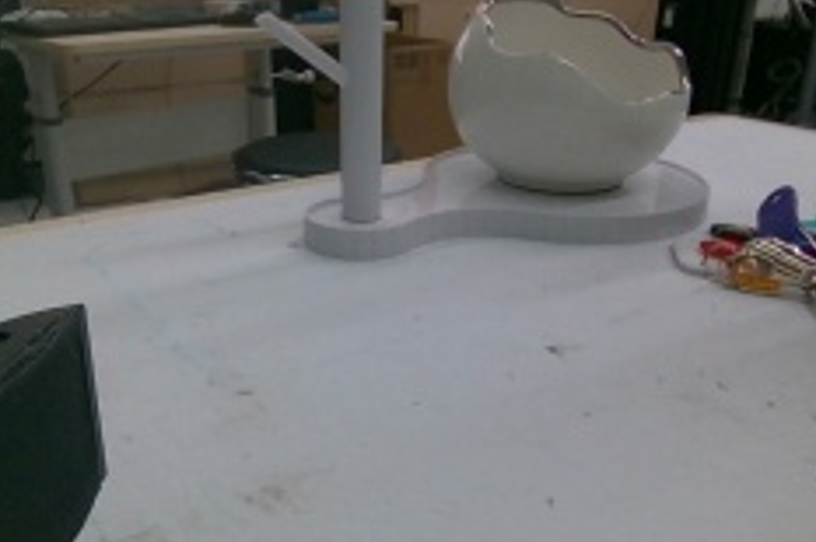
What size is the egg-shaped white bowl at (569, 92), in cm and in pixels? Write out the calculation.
True span: about 12.6 cm
Opposite edges: (455, 49), (663, 150)
Span in the image = sqrt((663 - 455)^2 + (150 - 49)^2) = 231 px
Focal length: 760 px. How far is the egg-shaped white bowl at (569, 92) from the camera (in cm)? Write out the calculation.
Distance = focal length * true span / span in the image = 760 * 12.6 / 231 = 41.5 cm
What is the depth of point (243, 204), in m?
0.445
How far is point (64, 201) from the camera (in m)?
1.778
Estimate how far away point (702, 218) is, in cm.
41.9
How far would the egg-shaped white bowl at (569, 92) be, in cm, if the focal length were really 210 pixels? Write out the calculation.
Distance = focal length * true span / span in the image = 210 * 12.6 / 231 = 11.5 cm
